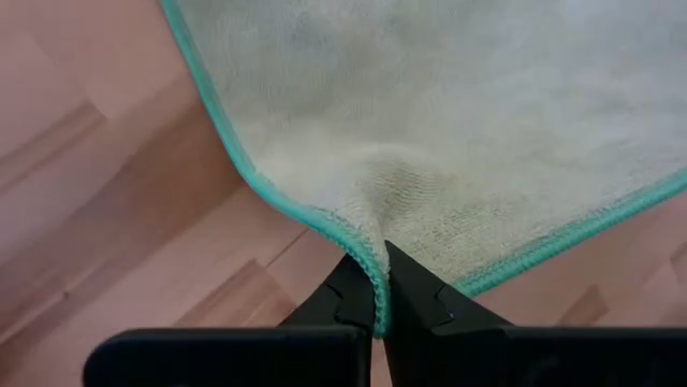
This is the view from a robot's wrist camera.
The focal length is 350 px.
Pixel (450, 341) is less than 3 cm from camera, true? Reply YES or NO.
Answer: NO
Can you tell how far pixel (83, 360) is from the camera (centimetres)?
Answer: roughly 15.9 cm
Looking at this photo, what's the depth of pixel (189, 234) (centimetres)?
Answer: roughly 16.6 cm
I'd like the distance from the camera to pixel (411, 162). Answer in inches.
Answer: roughly 7.2 in
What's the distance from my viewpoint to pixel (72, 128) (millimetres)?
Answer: roughly 145 mm
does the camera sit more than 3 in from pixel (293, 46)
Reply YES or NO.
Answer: YES
